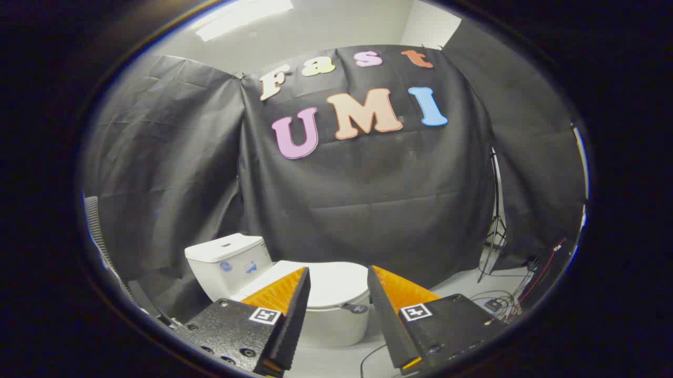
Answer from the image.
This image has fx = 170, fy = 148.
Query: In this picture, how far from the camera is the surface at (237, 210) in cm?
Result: Roughly 81.3cm from the viewpoint.
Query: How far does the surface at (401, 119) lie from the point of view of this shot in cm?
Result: Close to 74.7cm.
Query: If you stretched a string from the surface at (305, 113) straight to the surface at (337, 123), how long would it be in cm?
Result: Somewhere around 20.7cm.
